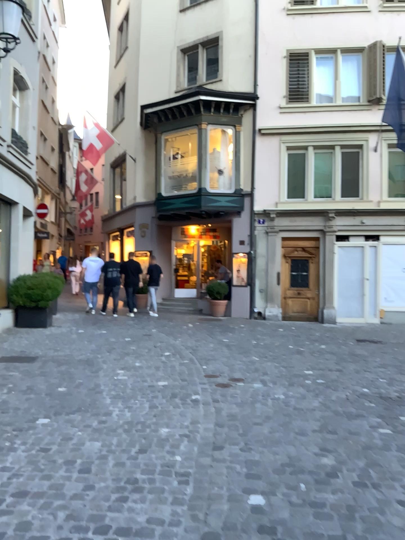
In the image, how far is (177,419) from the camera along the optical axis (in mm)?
3994

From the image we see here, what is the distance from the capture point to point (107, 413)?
13.4 feet

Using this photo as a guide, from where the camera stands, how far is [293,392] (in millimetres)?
4953

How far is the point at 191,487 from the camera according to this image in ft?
8.91

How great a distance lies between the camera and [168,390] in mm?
4988

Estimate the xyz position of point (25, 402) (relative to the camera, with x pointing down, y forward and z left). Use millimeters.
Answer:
(1323, 4340, 1681)

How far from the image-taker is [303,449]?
333 cm

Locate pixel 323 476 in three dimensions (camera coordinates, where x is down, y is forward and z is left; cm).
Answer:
(134, 287, -76)

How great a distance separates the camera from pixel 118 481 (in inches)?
109

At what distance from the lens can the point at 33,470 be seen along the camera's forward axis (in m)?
2.90

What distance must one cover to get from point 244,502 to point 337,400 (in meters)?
2.35

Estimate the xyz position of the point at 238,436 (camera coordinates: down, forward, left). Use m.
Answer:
(1.36, 3.60, -0.29)

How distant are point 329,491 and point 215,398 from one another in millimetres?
2123

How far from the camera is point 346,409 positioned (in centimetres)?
432
